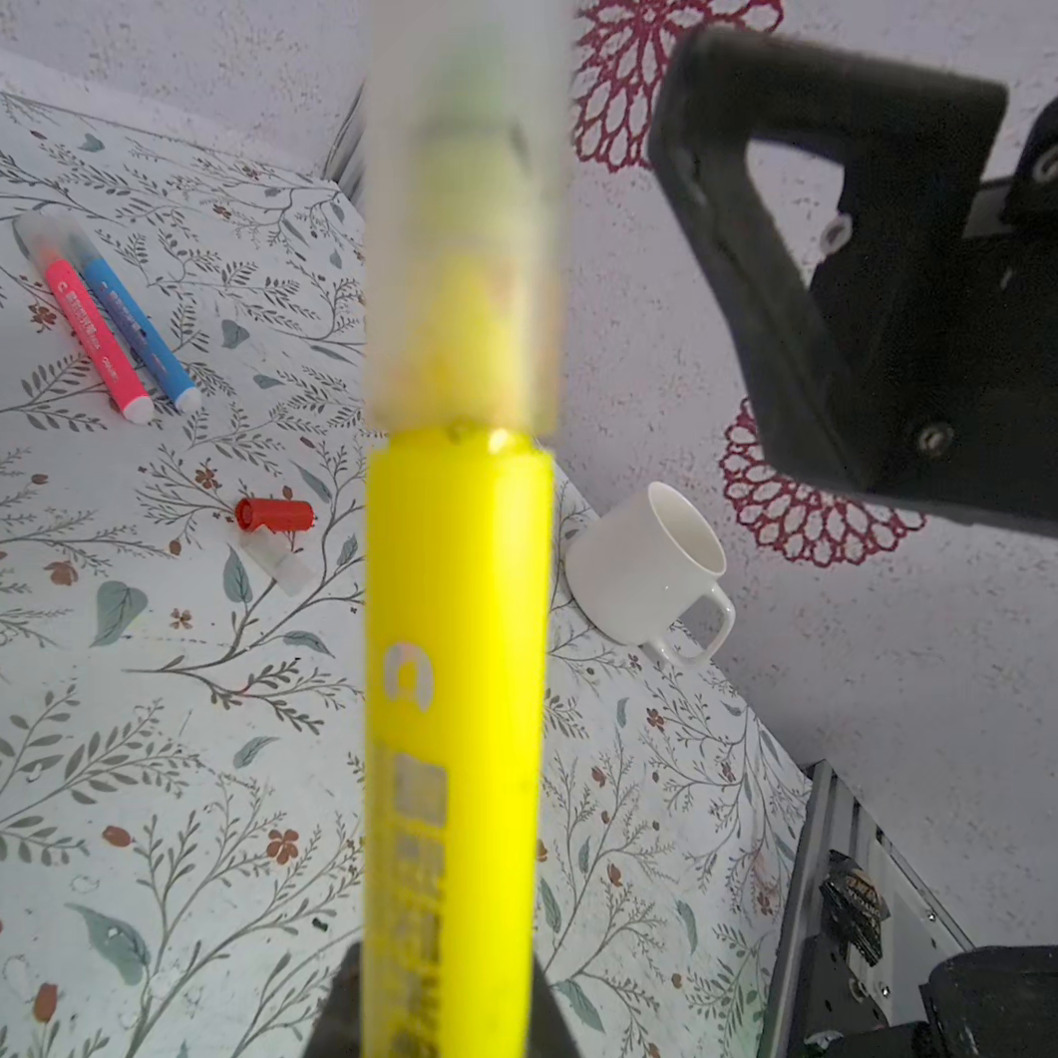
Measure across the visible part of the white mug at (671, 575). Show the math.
Actual span: about 11.2 cm
Edges: (602, 633), (717, 538)
Apparent span = sqrt((717 - 602)^2 + (633 - 538)^2) = 149 px
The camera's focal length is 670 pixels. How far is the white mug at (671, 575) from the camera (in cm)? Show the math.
Distance from the camera = focal length * actual span / apparent span = 670 * 11.2 / 149 = 50.4 cm
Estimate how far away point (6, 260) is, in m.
0.35
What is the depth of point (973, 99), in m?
0.12
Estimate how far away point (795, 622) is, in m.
0.61
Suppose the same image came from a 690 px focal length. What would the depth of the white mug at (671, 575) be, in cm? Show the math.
Distance from the camera = focal length * actual span / apparent span = 690 * 11.2 / 149 = 51.9 cm
